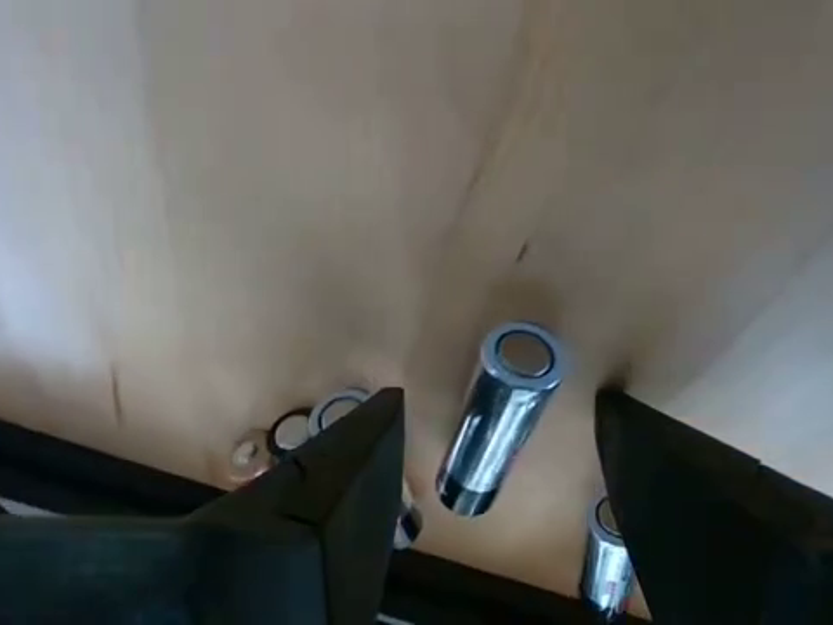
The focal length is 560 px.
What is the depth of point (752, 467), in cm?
7.2
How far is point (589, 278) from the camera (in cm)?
8.7
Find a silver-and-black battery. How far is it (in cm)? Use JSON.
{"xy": [519, 374], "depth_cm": 9.4}
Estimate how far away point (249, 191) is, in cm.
8.8
